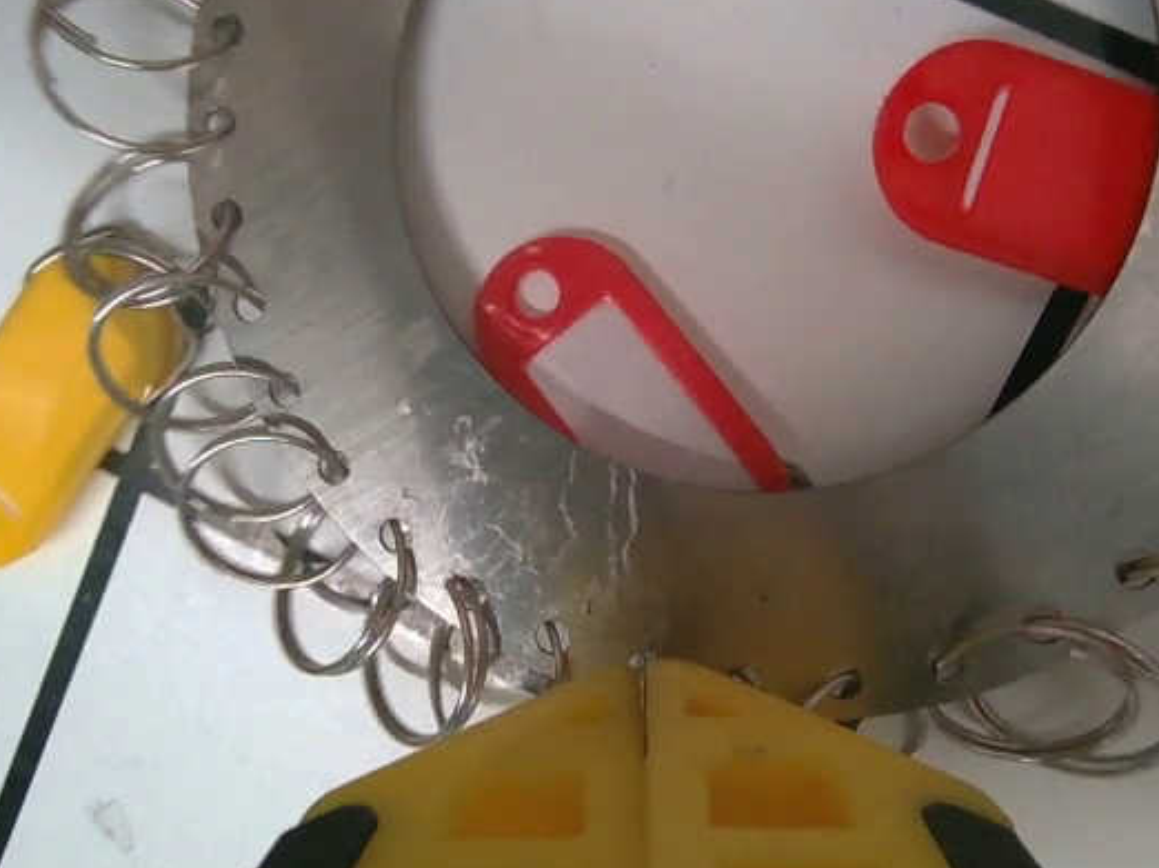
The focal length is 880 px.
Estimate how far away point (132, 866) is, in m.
0.13
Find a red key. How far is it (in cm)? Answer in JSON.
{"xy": [1037, 192], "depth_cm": 9.8}
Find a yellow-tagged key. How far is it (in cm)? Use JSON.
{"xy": [27, 425], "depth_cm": 11.5}
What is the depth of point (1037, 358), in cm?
10.4
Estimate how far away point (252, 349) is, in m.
0.12
